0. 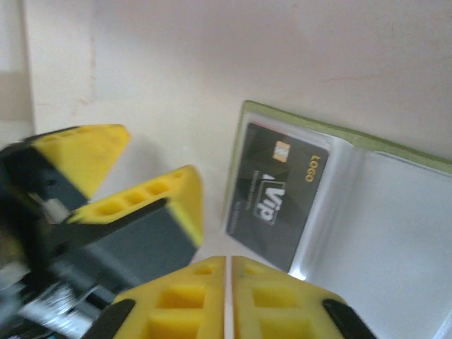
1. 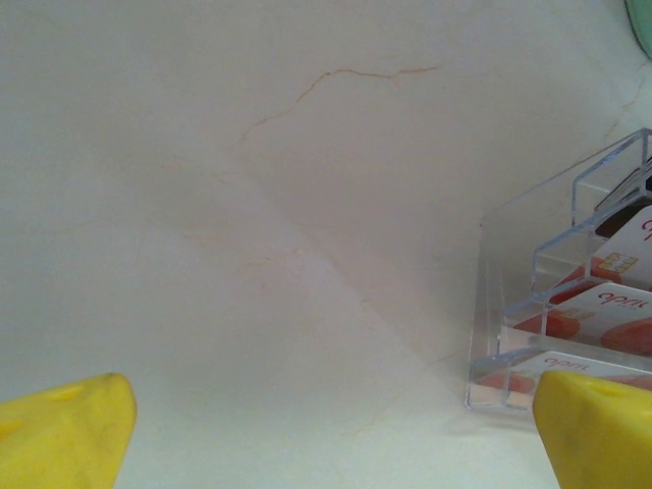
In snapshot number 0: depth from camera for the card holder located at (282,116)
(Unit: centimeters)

Approximately 16.4 centimetres.

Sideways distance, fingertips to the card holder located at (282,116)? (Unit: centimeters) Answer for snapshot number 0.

Close to 3.2 centimetres to the right.

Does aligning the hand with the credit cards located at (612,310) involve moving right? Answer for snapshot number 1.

yes

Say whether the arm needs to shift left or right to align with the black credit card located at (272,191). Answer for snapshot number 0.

I'd say right.

